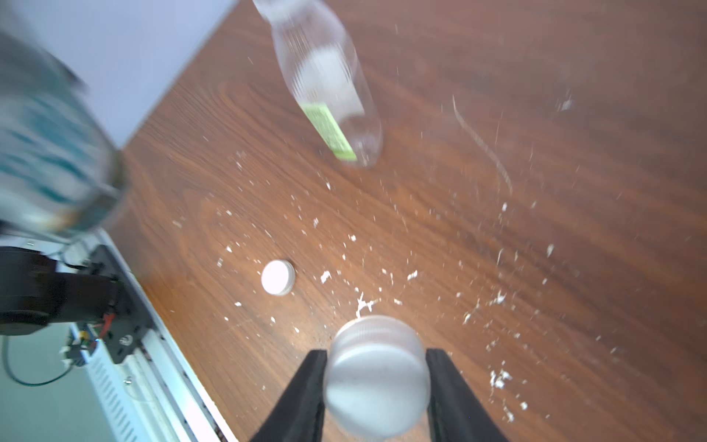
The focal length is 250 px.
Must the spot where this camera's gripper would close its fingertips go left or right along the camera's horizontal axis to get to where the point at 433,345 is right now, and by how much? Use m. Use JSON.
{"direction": "right", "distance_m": 0.069}

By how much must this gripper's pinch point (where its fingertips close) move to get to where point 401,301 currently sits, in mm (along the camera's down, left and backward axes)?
(32, -40, -181)

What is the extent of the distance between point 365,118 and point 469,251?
178 millimetres

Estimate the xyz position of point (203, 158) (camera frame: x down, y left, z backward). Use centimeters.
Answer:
(-10.6, 28.5, -43.5)

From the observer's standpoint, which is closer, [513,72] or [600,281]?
[600,281]

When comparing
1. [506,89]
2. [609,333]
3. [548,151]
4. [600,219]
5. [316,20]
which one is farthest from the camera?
[506,89]

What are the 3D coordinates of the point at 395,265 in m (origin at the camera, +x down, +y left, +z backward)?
(0.047, -0.035, -0.289)

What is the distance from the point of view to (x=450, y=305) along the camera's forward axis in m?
0.262

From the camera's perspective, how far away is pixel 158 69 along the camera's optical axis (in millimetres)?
511

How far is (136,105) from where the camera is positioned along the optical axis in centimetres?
50.9

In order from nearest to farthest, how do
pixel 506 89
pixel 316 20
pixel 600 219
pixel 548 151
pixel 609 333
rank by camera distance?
1. pixel 316 20
2. pixel 609 333
3. pixel 600 219
4. pixel 548 151
5. pixel 506 89

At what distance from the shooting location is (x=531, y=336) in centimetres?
23.5

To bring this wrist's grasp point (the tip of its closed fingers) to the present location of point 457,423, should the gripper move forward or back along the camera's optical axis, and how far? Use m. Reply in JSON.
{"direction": "back", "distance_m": 0.035}

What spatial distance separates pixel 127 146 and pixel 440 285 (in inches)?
25.96

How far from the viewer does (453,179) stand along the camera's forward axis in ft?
0.986

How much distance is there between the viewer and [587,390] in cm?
21.4

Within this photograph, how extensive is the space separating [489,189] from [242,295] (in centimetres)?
33.8

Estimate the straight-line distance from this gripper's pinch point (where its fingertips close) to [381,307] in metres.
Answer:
0.190

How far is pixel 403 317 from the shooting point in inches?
10.66

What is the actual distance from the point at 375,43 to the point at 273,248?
0.341m

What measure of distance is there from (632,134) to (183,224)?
1.985 feet

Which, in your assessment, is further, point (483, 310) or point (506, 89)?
point (506, 89)

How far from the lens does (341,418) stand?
3.19 inches

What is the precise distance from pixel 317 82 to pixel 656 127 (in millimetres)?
350

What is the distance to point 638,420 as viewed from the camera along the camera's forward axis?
20.0 centimetres

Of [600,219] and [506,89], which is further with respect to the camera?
[506,89]

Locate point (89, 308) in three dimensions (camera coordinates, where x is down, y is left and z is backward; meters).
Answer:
(0.113, 0.393, -0.351)
